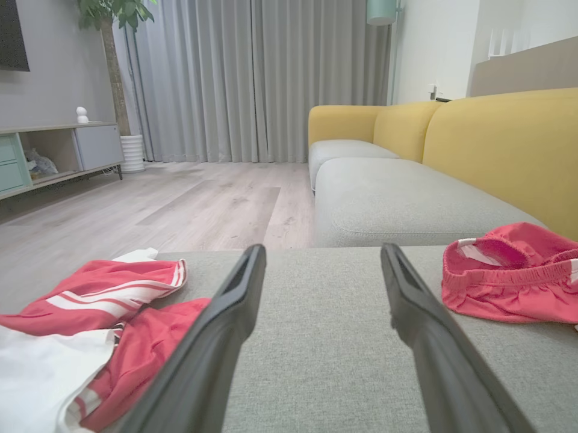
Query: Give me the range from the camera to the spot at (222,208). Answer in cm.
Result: The spot at (222,208) sits about 195.3cm away.
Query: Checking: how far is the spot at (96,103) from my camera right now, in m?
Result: Depth: 2.986m.
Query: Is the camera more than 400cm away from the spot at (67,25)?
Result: no
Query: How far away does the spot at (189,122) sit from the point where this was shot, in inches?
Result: Roughly 145.6in from the viewpoint.
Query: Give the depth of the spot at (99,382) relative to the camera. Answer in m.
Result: It's 0.200m away.
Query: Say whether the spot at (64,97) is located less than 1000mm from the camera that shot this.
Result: no
